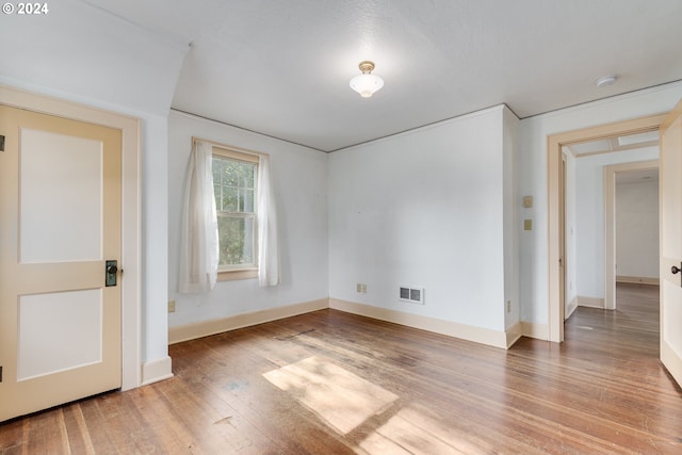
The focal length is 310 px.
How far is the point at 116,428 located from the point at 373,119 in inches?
141

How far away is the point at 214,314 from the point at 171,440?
1999 mm

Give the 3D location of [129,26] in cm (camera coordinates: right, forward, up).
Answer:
(-138, 200, 131)

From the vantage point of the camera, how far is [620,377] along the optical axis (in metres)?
2.49

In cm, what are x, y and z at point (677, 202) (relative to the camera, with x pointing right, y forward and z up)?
(267, 243, 19)

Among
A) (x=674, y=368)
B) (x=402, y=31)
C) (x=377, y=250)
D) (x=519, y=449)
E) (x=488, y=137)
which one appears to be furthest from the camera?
(x=377, y=250)

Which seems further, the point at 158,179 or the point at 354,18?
the point at 158,179

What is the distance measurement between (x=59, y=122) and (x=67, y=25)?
0.62m

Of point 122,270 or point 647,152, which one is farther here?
point 647,152

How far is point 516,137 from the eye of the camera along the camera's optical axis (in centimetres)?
358

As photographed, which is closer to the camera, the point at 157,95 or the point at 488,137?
the point at 157,95

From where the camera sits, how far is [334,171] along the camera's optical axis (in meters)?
5.03

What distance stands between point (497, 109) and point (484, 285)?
1.89 m

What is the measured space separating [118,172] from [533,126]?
13.6ft

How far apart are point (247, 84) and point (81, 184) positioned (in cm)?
155

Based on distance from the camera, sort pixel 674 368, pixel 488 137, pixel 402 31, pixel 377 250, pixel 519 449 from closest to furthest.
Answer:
1. pixel 519 449
2. pixel 402 31
3. pixel 674 368
4. pixel 488 137
5. pixel 377 250

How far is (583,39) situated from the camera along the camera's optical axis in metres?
2.14

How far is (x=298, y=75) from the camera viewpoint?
265 centimetres

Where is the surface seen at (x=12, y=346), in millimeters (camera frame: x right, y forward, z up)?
(-2051, 1908, -745)

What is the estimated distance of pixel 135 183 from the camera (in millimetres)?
2363

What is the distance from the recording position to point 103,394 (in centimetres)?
223

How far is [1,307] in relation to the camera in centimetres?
188

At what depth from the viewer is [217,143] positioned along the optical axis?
3730 millimetres
